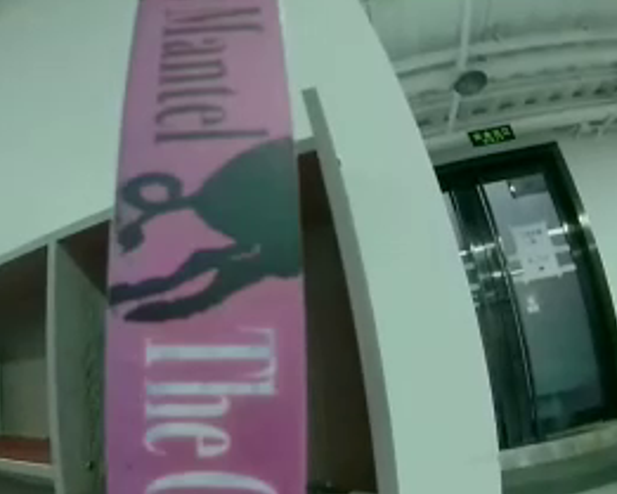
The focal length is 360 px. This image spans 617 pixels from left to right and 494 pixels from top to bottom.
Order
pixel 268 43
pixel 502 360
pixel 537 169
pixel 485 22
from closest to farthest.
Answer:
1. pixel 268 43
2. pixel 485 22
3. pixel 502 360
4. pixel 537 169

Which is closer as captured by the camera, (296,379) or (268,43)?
(296,379)

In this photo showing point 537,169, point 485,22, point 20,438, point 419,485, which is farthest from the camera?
point 537,169

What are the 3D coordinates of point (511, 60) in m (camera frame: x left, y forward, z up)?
(-1.423, 2.297, 1.285)

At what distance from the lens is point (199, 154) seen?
69mm

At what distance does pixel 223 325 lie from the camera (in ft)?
0.200

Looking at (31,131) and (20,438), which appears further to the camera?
(31,131)

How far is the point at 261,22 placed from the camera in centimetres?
8.6

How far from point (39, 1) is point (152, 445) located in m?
1.296

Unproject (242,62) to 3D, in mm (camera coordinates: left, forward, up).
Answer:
(14, 80, 44)

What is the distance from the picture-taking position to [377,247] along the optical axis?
1.138ft

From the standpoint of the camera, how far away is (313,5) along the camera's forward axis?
47.3 centimetres

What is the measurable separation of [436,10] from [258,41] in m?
2.273

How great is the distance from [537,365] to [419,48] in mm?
2422

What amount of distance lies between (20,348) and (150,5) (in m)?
0.554

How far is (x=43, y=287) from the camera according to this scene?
0.364 metres

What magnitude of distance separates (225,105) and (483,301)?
320.4cm

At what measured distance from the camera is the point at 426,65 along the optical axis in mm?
2164

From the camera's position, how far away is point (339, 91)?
41.4 centimetres

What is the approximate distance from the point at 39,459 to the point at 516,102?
3470mm

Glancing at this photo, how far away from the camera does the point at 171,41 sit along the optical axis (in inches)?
3.09

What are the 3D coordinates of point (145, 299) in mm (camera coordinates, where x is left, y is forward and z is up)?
(29, 59, -9)
